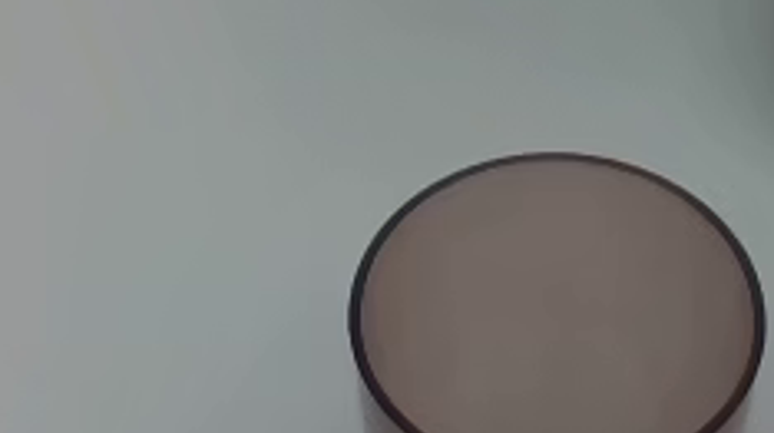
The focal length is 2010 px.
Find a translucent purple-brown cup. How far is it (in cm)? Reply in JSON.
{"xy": [554, 305], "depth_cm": 38.0}
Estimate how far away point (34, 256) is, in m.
0.475
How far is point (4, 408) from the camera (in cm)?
45.0
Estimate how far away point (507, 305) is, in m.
0.378
